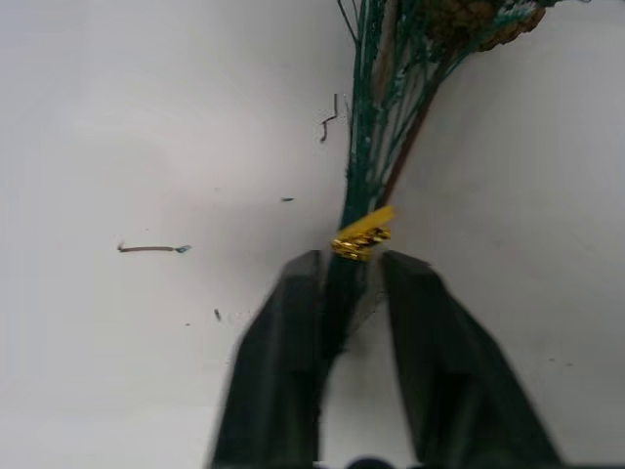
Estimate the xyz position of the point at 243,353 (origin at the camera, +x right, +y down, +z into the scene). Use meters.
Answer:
(-0.013, 0.021, 0.069)

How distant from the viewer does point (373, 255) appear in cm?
10.5

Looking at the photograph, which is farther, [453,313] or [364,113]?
[364,113]

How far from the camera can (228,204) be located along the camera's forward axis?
0.380 feet

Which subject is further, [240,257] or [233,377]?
[240,257]

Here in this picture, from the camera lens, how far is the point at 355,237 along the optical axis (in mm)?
93

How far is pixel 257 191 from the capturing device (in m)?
0.115

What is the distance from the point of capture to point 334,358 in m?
0.099

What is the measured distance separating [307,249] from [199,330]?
0.041m

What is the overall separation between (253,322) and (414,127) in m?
0.064

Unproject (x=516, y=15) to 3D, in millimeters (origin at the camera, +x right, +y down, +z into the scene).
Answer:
(46, -51, 88)

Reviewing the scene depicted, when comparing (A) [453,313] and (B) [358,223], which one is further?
(B) [358,223]

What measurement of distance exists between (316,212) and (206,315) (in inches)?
1.79

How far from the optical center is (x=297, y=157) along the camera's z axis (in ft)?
0.371

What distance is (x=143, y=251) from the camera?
11.8 centimetres

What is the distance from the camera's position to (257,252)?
0.115 m

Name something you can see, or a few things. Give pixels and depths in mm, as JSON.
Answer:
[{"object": "brown pinecone", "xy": [478, 21], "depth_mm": 89}]

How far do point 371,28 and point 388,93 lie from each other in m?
0.017
